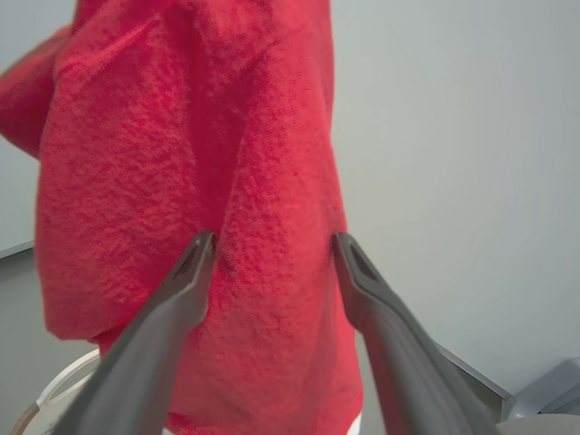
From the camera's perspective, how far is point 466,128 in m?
0.50

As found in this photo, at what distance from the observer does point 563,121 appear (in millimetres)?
429

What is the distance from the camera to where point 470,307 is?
594mm

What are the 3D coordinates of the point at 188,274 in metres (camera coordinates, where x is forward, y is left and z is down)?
(0.086, 0.030, 0.017)

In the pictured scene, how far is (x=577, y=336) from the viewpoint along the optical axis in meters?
0.51

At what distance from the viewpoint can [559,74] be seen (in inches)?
16.26

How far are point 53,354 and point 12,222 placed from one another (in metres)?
0.27

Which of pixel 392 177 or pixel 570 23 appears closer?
pixel 570 23

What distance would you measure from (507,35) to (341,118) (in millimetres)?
275

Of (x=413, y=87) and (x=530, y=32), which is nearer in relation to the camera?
(x=530, y=32)

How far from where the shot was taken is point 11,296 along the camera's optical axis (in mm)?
533

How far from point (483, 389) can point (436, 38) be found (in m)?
0.69

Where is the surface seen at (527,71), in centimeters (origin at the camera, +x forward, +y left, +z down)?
(43.0, -33.2, -20.5)

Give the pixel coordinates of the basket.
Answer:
(55, 383)

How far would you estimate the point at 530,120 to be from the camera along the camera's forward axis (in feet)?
1.47

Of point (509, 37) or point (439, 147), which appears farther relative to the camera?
point (439, 147)

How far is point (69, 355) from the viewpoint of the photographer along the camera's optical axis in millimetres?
490

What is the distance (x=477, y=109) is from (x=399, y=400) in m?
0.54
